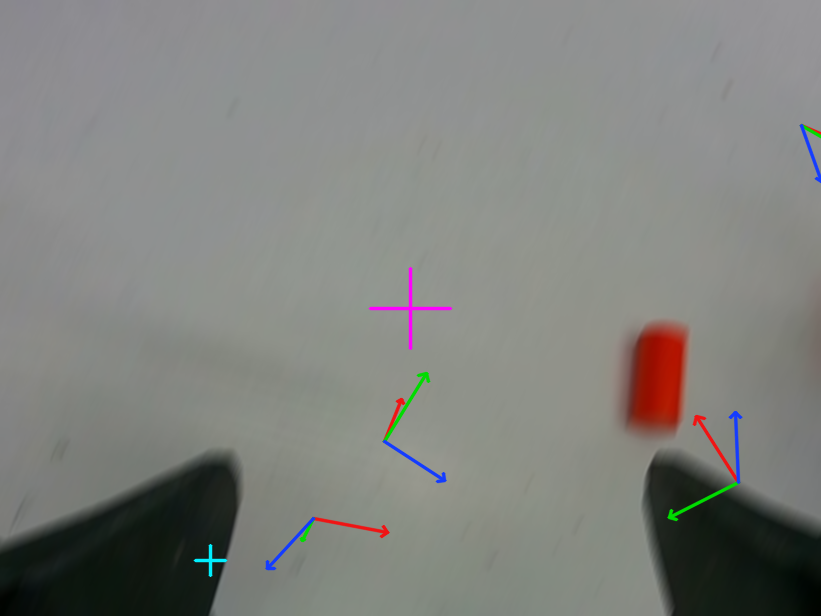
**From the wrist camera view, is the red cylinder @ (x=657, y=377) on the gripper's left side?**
no

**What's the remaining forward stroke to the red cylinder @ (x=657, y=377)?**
15.4 centimeters

